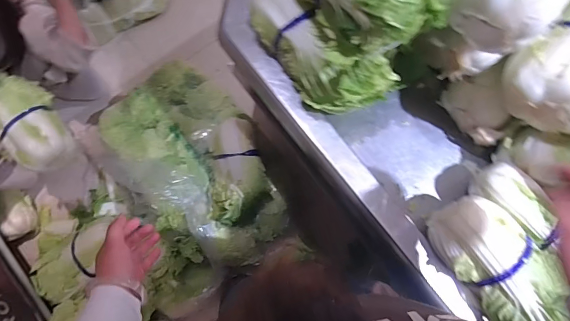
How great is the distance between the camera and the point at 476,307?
1.943 feet

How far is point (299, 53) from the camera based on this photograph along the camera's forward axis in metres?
0.606

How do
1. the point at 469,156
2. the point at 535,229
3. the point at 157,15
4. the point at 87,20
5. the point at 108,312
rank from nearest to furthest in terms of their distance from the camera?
the point at 108,312
the point at 535,229
the point at 469,156
the point at 87,20
the point at 157,15

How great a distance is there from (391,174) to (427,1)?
1.086ft

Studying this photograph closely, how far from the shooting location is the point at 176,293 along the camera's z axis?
123.3cm

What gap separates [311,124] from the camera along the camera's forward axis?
66.9 centimetres

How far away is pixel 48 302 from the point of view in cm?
119.6

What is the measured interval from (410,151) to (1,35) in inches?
45.88

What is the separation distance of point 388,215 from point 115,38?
1.383 m

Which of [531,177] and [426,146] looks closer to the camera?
[531,177]

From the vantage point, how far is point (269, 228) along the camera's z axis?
118.5 cm

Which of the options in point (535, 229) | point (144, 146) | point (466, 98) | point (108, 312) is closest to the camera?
point (108, 312)

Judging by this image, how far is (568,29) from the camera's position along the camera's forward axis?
1.700 feet

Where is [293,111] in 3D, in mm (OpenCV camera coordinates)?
(16, -90, 672)

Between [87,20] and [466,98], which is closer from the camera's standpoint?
[466,98]

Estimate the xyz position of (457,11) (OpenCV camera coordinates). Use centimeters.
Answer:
(22.1, -19.0, 47.0)

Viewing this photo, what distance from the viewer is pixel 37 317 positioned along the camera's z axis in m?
1.136

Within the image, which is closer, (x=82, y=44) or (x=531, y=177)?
(x=531, y=177)

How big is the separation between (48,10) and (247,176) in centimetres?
73.9

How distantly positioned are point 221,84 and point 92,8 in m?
0.550

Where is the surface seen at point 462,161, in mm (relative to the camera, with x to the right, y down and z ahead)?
(346, 1, 714)

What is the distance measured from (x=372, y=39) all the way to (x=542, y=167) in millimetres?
357

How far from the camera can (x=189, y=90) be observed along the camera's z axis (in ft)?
4.069
